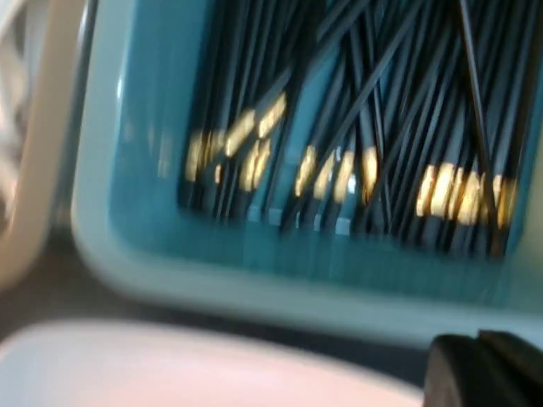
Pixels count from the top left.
From the lens, the spot at column 284, row 293 is about 22.1 cm away.
The distance from the camera to the spot at column 24, row 214 is 21.8 cm.
Measured point to point, the spot at column 395, row 154 and the spot at column 298, row 79 are 5.6 cm apart.
In the depth comparison of the spot at column 99, row 17 and the spot at column 218, row 51, the closer one is the spot at column 99, row 17.
The depth of the spot at column 395, row 154 exceeds that of the spot at column 235, row 290 by 7.3 cm.
